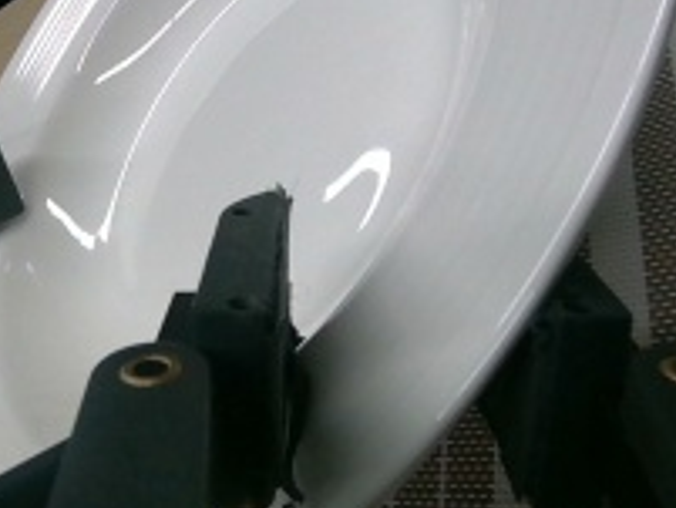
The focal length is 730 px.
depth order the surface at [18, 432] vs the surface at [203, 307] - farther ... The surface at [18, 432].
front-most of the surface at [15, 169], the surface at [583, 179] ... The surface at [583, 179].
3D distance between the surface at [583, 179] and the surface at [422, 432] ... 3.0 centimeters.
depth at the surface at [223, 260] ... 8.2 centimeters.
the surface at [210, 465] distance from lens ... 6.5 centimeters.
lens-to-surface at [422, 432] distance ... 7.6 centimeters.
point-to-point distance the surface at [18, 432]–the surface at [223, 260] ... 11.2 centimeters.
